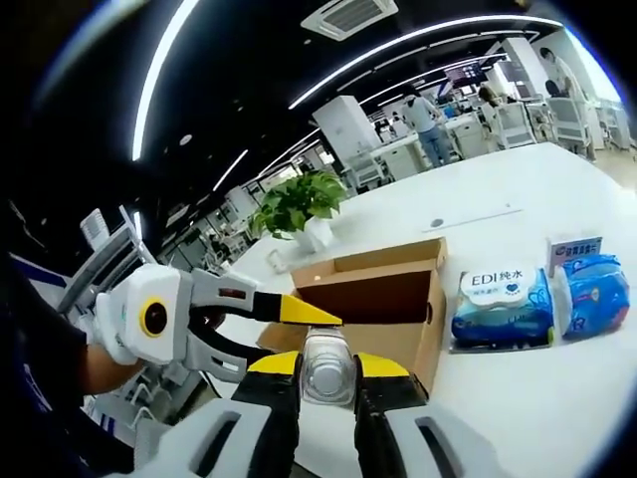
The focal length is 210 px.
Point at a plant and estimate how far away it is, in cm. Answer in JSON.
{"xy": [311, 194], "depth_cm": 71.4}
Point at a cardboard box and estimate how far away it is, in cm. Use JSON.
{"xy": [385, 293], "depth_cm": 32.5}
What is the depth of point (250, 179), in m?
5.32
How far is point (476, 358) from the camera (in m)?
0.20
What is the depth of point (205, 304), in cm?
14.6
